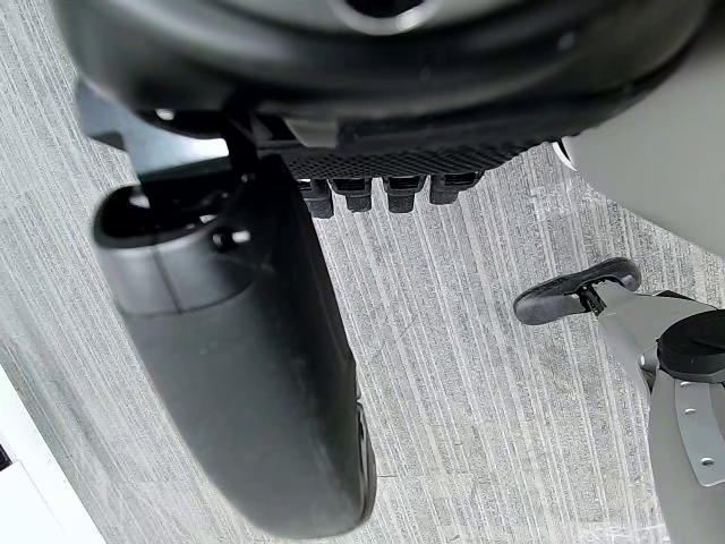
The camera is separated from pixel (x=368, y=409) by 30 inches.
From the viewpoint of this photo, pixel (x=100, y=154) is 29 inches away.
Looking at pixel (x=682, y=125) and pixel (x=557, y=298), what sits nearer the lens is pixel (x=682, y=125).
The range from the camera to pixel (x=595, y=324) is 23 inches.
